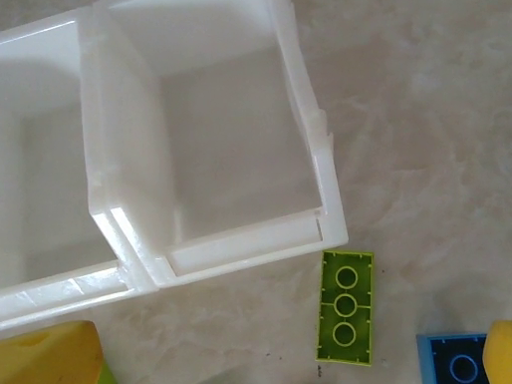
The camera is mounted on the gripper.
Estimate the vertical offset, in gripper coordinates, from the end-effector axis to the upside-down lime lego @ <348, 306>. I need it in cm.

8.9 centimeters down

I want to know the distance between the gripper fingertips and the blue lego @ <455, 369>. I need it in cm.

approximately 14.4 centimeters

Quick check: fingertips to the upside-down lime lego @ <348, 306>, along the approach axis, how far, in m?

approximately 0.111 meters

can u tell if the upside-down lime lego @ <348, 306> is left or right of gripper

right

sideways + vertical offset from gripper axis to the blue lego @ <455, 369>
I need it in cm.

8.3 centimeters right, 9.4 centimeters down

